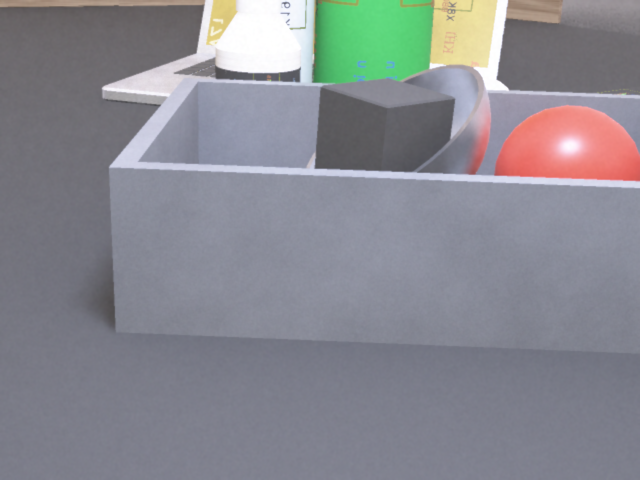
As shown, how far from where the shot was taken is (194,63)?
3.274ft

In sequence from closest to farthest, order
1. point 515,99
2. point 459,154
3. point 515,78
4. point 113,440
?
point 113,440
point 459,154
point 515,99
point 515,78

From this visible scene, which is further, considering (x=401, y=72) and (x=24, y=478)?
(x=401, y=72)

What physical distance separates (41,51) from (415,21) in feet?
1.857

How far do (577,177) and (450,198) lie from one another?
119 mm

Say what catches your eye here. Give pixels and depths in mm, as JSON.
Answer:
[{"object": "block", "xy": [381, 125], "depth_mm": 436}]

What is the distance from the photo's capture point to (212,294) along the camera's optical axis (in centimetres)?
42.0

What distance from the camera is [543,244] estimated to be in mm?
409

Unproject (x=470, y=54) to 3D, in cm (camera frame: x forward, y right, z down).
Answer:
(98.4, 15.2, -18.7)

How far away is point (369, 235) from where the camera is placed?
0.409 meters

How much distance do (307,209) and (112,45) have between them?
82.4 centimetres

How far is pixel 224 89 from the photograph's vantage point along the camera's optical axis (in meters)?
0.582

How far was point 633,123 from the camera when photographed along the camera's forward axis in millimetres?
583

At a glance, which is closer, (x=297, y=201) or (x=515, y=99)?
(x=297, y=201)

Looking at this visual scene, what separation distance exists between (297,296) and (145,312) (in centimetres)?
6.7

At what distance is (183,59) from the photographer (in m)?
1.018

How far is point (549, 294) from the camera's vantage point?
41.6 cm

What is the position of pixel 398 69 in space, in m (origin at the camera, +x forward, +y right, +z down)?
(0.700, 0.056, -0.123)
